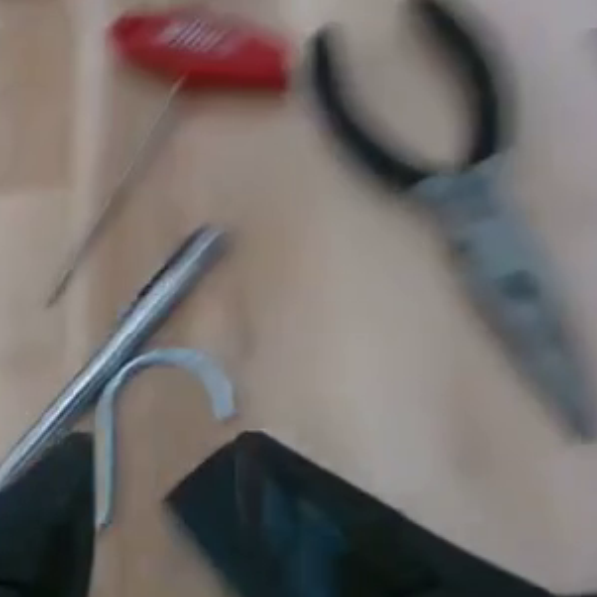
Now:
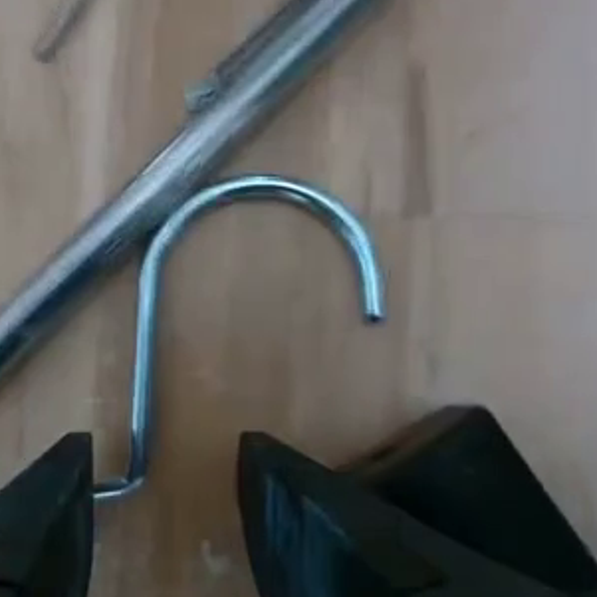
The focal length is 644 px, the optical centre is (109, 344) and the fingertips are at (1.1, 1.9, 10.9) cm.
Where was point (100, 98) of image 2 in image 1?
[79, 318]
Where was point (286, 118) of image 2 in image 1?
[174, 317]
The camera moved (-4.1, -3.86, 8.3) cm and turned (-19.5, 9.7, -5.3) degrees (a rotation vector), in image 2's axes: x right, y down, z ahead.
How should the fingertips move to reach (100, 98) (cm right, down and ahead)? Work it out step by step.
Same point in image 1: (79, 318)
Lens distortion: small
Corrected for the turn = (79, 318) rotated by (19.5, -9.7, 5.3) degrees = (-26, 74)
Disparity in x = -26 - 100 = -126 px
Pixels from centre = -26 - 109 = -135 px
Depth = (focal length × move right - pixels from centre × move ahead) / disparity = (644 × (-4.1) - (-135) × 8.3) / (-126) = (-2640.4 - (-1120.5)) / (-126) = -1519.9 / (-126) = 12.1 cm
Right of the camera = (x - centre x) × depth / focal length = (100 - 109) × 12.1 / 644 = -0.2 cm
Down from the camera = (y - centre y) × depth / focal length = (98 - 344) × 12.1 / 644 = -4.6 cm
From the fingertips = (right, down, depth) - fingertips = (-0.2, -4.6, 12.1) - (1.1, 1.9, 10.9) = (-1.3, -6.5, 1.2) cm
Between the fingers? no
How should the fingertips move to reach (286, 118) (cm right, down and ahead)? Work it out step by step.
Same point in image 1: (174, 317)
Lens distortion: small
Corrected for the turn = (174, 317) rotated by (19.5, -9.7, 5.3) degrees = (78, 87)
Disparity in x = 78 - 286 = -208 px
Pixels from centre = 78 - 109 = -31 px
Depth = (focal length × move right - pixels from centre × move ahead) / disparity = (644 × (-4.1) - (-31) × 8.3) / (-208) = (-2640.4 - (-257.3)) / (-208) = -2383.1 / (-208) = 11.5 cm
Right of the camera = (x - centre x) × depth / focal length = (286 - 109) × 11.5 / 644 = 3.2 cm
Down from the camera = (y - centre y) × depth / focal length = (118 - 344) × 11.5 / 644 = -4.0 cm
From the fingertips = (right, down, depth) - fingertips = (3.2, -4.0, 11.5) - (1.1, 1.9, 10.9) = (2.1, -5.9, 0.6) cm
Between the fingers? no
